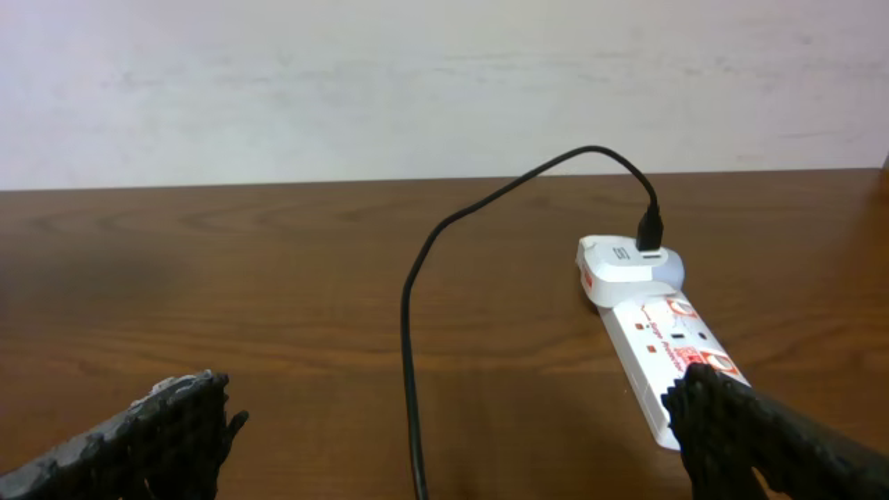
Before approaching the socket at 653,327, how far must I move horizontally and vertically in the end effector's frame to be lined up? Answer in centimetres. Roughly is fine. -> 15 cm right and 11 cm down
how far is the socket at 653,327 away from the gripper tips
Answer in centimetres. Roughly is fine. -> around 26 cm
